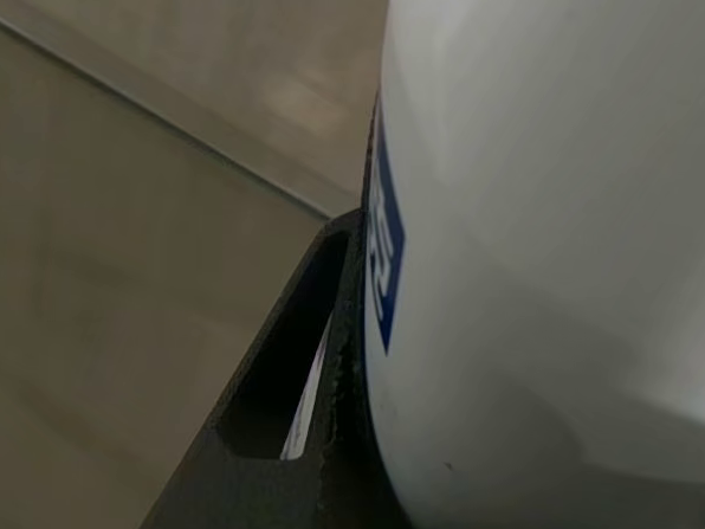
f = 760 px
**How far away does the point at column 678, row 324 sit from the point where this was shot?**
0.05 meters

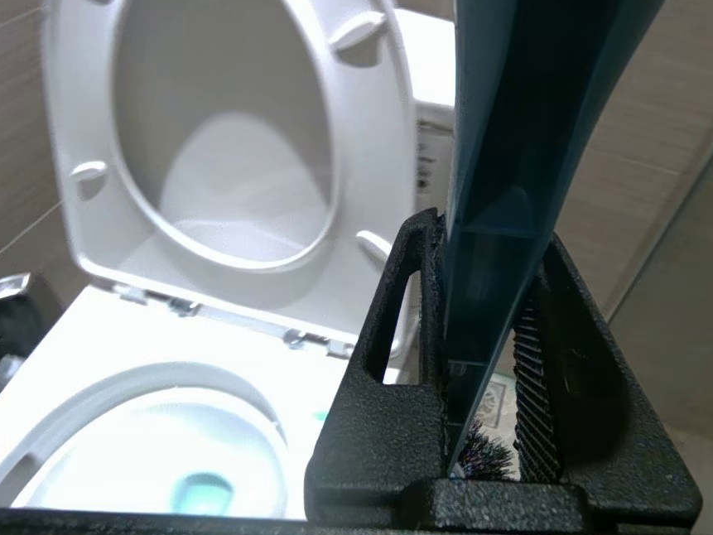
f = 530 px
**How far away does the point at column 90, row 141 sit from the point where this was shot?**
0.55 meters

